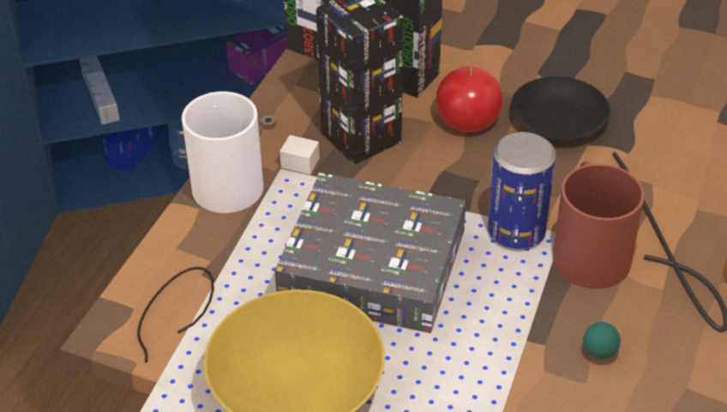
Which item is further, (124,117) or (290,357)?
(124,117)

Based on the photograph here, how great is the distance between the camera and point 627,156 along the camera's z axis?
5.095 feet

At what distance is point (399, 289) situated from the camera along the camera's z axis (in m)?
1.34

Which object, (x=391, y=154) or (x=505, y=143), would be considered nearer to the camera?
(x=505, y=143)

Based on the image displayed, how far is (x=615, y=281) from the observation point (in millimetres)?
1398

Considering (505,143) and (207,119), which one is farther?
(207,119)

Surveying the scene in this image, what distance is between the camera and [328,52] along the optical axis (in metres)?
1.48

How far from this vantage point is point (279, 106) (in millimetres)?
1627

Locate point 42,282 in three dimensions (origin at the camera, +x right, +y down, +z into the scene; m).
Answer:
(-0.659, 0.157, 2.660)

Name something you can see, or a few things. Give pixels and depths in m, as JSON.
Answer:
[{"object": "mug", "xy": [593, 239], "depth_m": 1.349}]

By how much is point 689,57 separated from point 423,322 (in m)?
0.59

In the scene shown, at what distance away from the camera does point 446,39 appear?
1723 mm

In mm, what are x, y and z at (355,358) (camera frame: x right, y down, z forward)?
(-8, 154, 1314)

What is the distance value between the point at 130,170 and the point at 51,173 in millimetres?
174

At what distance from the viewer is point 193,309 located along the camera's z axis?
4.546 ft

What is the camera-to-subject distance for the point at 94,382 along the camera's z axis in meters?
2.47

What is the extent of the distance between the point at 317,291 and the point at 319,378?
3.90 inches

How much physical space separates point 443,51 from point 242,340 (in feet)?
1.83
